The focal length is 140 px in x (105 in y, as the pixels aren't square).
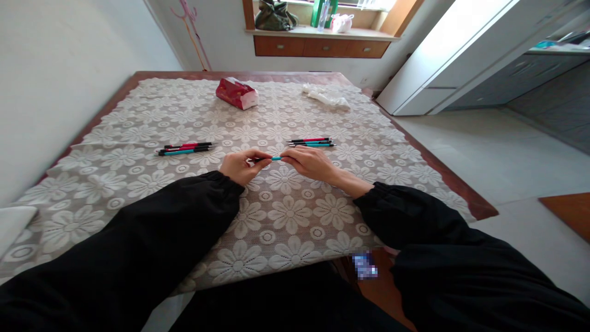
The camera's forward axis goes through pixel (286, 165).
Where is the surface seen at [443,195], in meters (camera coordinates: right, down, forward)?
(0.385, 0.099, 0.350)

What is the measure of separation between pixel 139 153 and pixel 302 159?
39.9 centimetres

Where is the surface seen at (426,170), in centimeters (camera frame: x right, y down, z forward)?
(38.6, 2.1, 39.3)

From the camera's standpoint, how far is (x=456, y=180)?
38.3 cm

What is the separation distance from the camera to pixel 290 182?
1.112ft

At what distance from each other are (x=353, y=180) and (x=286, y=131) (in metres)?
0.273

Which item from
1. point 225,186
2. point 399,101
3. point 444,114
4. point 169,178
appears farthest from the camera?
point 444,114

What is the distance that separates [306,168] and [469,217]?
40.0 cm

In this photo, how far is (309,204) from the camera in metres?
0.312

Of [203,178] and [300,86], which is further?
[300,86]

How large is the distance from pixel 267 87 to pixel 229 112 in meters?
0.259

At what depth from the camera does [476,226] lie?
12.05 inches

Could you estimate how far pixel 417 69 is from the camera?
1.423 meters

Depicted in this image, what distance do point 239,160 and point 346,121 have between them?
42.6cm

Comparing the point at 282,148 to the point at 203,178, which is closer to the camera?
the point at 203,178

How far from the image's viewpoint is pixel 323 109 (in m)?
0.535

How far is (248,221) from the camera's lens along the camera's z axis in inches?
11.06

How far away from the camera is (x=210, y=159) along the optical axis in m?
0.360

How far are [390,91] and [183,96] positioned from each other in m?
2.210

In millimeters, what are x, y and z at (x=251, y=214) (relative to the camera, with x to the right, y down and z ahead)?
(-72, 131, 289)

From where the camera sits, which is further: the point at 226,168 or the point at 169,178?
the point at 169,178

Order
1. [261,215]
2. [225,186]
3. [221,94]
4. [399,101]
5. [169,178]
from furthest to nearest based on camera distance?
1. [399,101]
2. [221,94]
3. [169,178]
4. [261,215]
5. [225,186]

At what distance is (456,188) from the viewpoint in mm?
366
